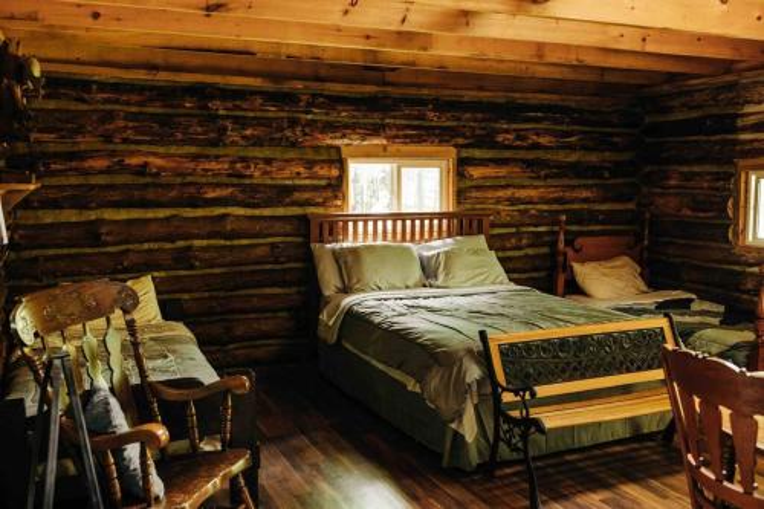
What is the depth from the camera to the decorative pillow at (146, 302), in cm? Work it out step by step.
Opposite edges: (138, 276), (149, 323)
True size across the line of sight ≈ 34.6 cm
Apparent size = sqrt((149 - 138)^2 + (323 - 276)^2) = 48 px
Focal length ≈ 700 px
Distance = focal length * true size / apparent size = 700 * 34.6 / 48 = 504.6 cm
